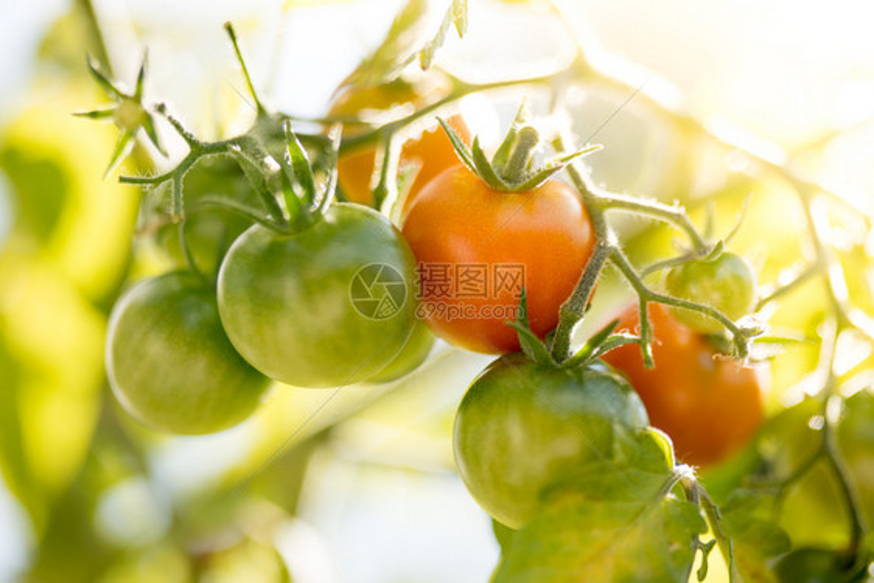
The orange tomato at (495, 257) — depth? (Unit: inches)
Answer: 11.1 inches.
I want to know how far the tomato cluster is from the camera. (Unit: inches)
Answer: 11.2 inches.
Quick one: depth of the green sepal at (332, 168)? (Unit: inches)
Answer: 10.9 inches.
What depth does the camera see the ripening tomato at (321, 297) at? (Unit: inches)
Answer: 10.6 inches.
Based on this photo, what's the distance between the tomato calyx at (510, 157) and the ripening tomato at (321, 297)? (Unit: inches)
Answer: 1.9 inches.
